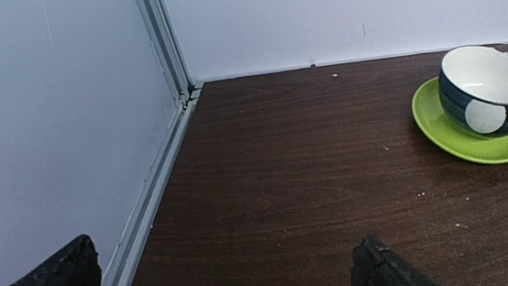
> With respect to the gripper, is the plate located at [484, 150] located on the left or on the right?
right
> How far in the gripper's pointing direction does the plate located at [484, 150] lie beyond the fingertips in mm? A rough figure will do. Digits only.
123
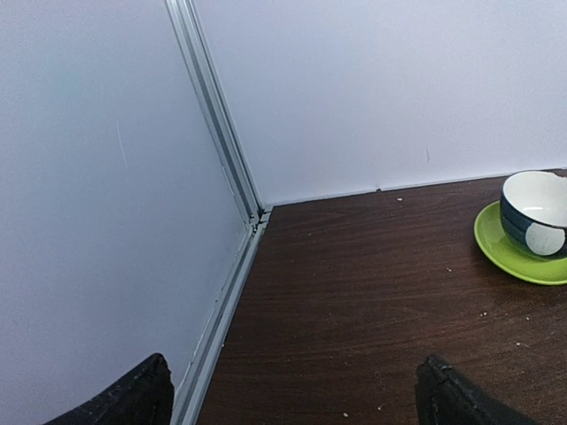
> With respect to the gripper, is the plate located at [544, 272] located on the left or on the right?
right
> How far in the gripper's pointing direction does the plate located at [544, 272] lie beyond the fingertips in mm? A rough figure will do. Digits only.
120
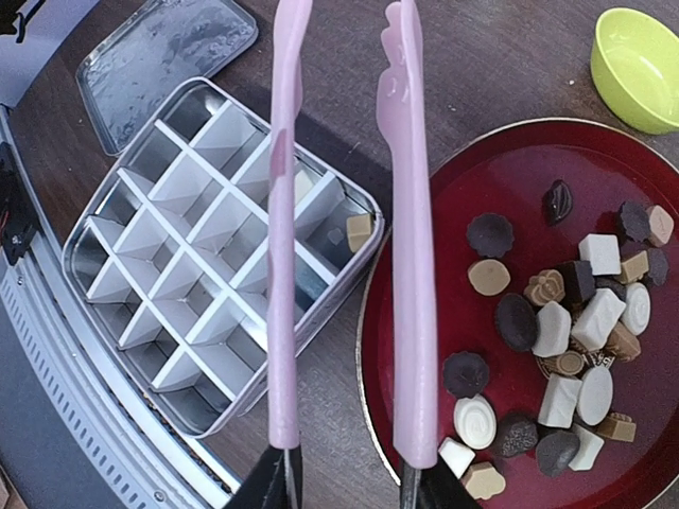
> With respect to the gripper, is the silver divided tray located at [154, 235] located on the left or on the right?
left
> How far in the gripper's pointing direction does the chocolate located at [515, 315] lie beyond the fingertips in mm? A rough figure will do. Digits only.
105
